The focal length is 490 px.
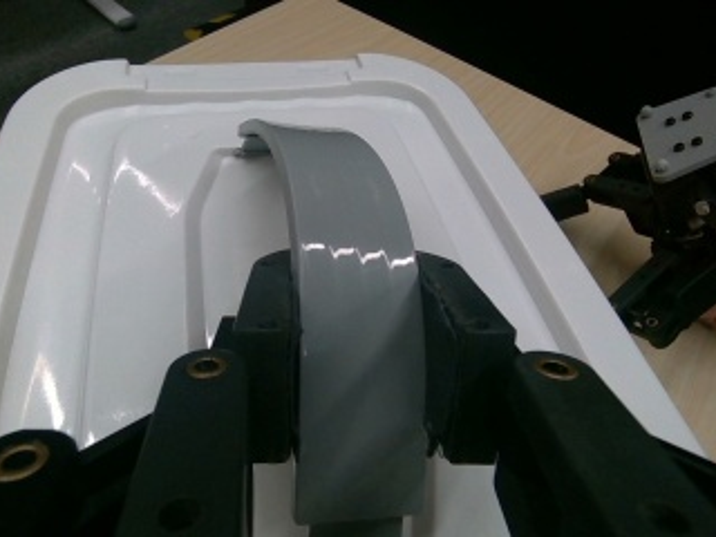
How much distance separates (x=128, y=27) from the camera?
1579mm

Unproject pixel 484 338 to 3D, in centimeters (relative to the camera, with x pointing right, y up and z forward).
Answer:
(1.9, -1.1, 7.6)

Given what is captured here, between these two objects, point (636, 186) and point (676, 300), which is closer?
point (676, 300)

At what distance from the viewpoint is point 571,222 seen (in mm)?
391

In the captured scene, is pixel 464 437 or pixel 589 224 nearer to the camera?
pixel 464 437

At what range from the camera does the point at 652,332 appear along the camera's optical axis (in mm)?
277

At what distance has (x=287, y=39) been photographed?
49.3 centimetres

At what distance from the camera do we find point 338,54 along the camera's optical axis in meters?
0.49

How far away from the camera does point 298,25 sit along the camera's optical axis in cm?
51.1

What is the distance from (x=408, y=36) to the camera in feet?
1.72

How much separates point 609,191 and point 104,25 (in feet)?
5.83

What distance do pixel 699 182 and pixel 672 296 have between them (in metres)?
0.06

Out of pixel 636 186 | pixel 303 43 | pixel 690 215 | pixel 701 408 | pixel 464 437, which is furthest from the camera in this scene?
pixel 303 43

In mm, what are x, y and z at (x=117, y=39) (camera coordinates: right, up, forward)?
(-795, 760, 1532)

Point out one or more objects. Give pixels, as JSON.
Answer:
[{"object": "grey arched handle", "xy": [347, 224]}]

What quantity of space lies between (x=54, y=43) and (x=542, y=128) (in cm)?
163.8

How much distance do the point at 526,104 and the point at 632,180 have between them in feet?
0.57

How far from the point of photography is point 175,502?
0.05 metres
